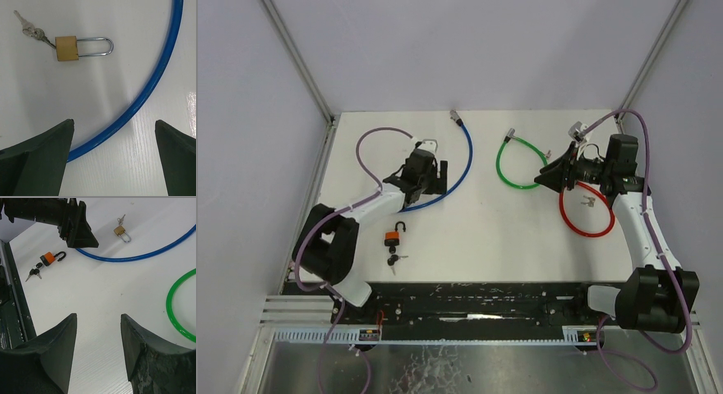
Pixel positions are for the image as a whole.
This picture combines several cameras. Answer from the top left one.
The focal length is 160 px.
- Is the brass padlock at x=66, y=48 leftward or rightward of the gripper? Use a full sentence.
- In this image, the brass padlock at x=66, y=48 sits on the gripper's left.
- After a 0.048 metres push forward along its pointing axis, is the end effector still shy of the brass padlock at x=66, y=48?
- yes
